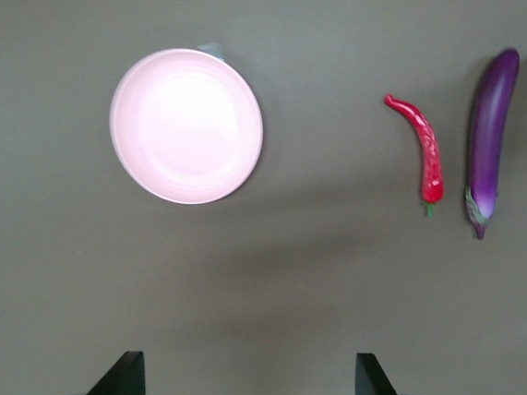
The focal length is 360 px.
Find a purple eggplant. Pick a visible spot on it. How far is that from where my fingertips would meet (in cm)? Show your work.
Where the fingertips would meet: pixel (251, 360), depth ~ 16.4 cm
Purple eggplant: pixel (490, 130), depth ~ 45.8 cm
Ahead = object depth - fingertip depth = 45.8 - 16.4 = 29.4 cm
Right of the fingertips ~ 28.9 cm
Down from the fingertips ~ -18.5 cm
Straight-line distance = sqrt(ahead**2 + right**2 + down**2) = sqrt(29.4**2 + 28.9**2 + (-18.5)**2) = 45.2 cm
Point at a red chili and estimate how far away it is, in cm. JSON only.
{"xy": [426, 147], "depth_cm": 48.0}
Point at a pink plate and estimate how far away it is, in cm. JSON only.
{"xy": [186, 126], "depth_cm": 48.2}
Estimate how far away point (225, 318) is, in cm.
57.2
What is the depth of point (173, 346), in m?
0.587
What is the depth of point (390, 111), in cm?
48.4
